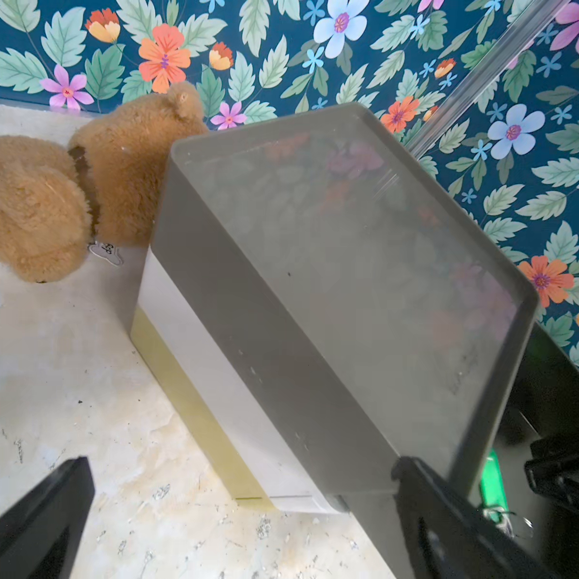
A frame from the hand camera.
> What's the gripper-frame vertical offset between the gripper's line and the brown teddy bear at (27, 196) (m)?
0.041 m up
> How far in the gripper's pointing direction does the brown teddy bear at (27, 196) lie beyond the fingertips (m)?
0.172 m
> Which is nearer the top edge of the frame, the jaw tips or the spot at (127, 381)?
the spot at (127, 381)
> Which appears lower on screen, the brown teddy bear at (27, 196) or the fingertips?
the fingertips
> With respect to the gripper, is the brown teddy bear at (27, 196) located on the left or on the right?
left
